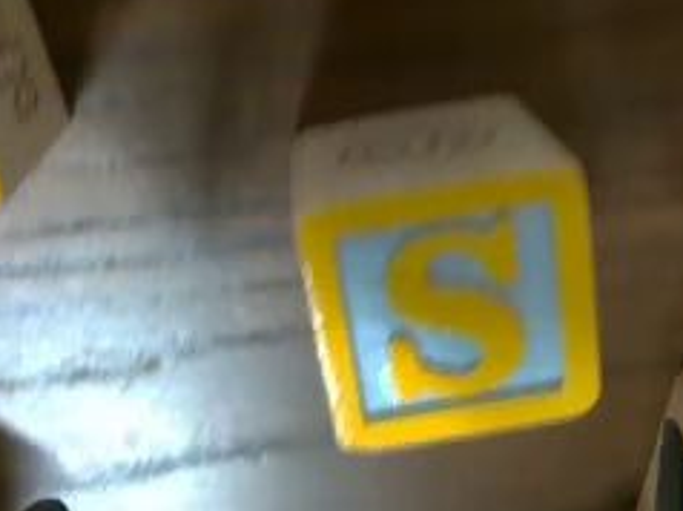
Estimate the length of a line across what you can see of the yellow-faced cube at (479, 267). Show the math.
True span ≈ 3.0 cm
Opposite edges: (309, 295), (589, 249)
Span in pixels = sqrt((589 - 309)^2 + (295 - 249)^2) = 284 px
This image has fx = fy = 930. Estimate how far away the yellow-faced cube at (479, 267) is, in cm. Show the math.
Depth = focal length * true span / span in pixels = 930 * 3.0 / 284 = 9.8 cm
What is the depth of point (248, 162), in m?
0.125
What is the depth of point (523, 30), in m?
0.121
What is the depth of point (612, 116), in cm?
12.6
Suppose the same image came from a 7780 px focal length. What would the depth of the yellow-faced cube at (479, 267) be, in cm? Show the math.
Depth = focal length * true span / span in pixels = 7780 * 3.0 / 284 = 82.2 cm
